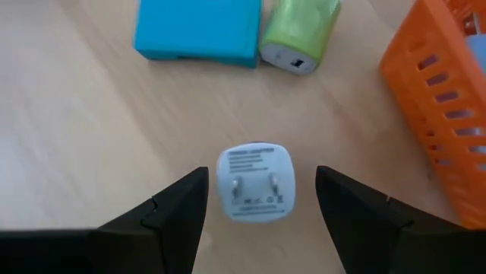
Input: Starting from the current fingertip position, how should the arm move in the gripper frame to reach the orange tray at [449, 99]?
Output: right by 6.4 cm / up by 3.7 cm / back by 0.9 cm
Input: Starting from the current fingertip position, how should the arm move in the gripper frame to reach the green cylinder?
Output: right by 1.4 cm / up by 5.9 cm / forward by 1.7 cm
Input: Starting from the current fingertip position, how should the arm move in the gripper frame to reach the teal block at [199, 30]?
Output: left by 3.2 cm / up by 6.1 cm / forward by 3.5 cm
Input: How far are the gripper fingertips from the white plug block at [255, 183]?
Output: approx. 1.6 cm
